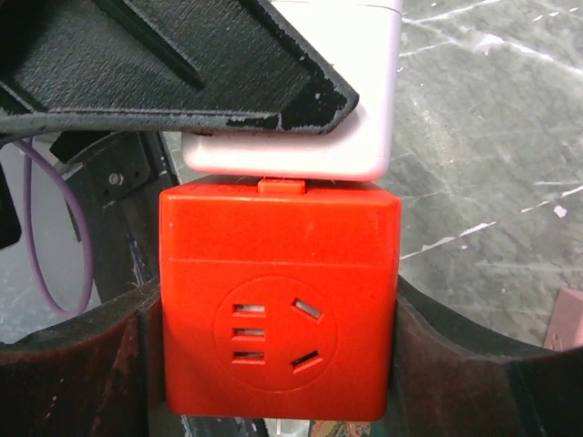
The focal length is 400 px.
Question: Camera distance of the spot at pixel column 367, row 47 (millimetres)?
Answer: 95 mm.

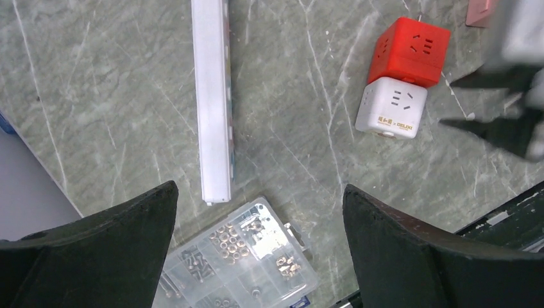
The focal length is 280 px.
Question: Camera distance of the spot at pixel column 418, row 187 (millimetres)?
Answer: 373 mm.

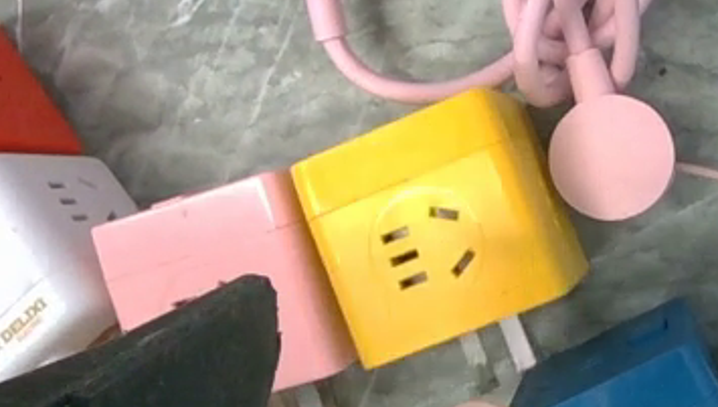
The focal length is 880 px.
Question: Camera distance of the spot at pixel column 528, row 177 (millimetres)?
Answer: 226 mm.

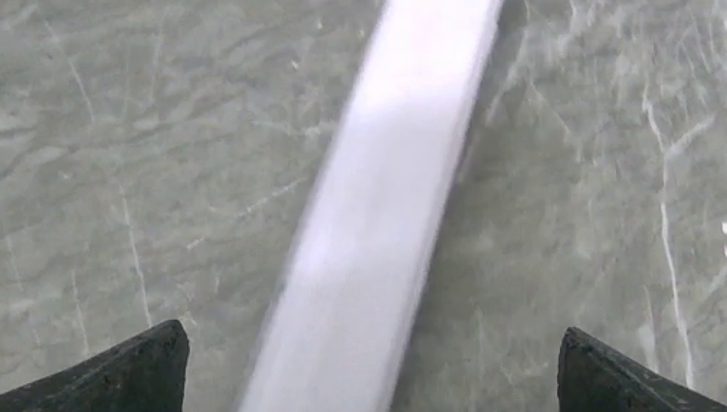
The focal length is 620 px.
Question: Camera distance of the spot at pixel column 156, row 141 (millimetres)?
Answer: 250 mm.

